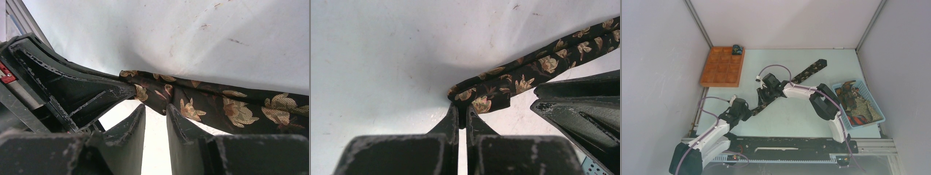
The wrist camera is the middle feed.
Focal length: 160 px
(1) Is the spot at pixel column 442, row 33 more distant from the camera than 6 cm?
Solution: yep
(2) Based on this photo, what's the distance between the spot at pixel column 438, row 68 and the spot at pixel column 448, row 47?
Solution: Approximately 2.0 cm.
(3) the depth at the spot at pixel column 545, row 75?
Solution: The camera is 19.4 cm from the spot at pixel column 545, row 75.
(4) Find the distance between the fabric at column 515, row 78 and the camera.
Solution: The camera is 17.4 cm from the fabric at column 515, row 78.
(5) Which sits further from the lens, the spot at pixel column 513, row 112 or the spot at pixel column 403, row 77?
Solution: The spot at pixel column 513, row 112 is further away.
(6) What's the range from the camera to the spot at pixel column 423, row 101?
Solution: Estimated at 13.9 cm.
